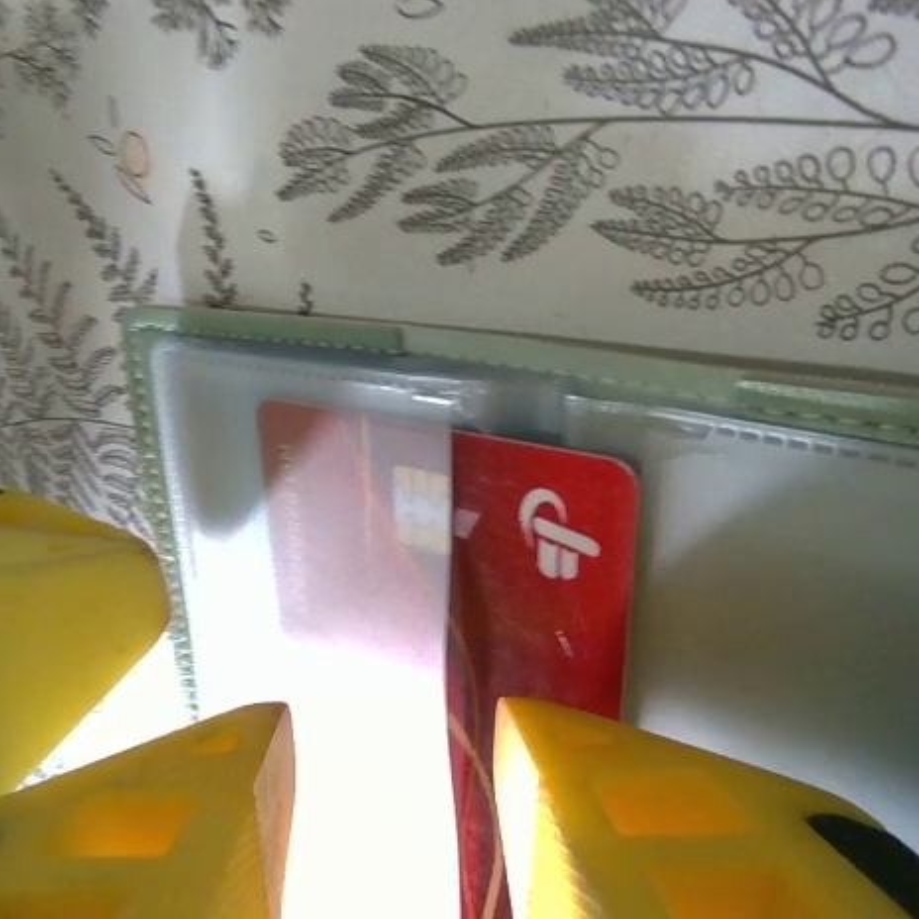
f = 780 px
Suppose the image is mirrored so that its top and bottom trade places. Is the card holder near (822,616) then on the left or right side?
right
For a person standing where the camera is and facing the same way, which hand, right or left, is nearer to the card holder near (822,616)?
right
